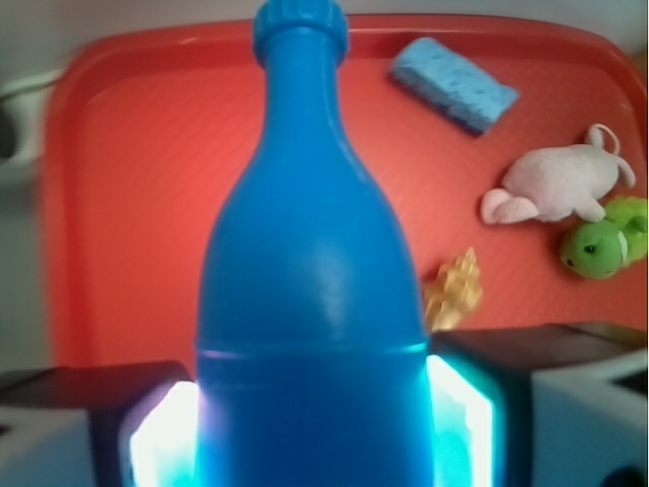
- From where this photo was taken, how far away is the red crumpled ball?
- I can't find the red crumpled ball in this picture.
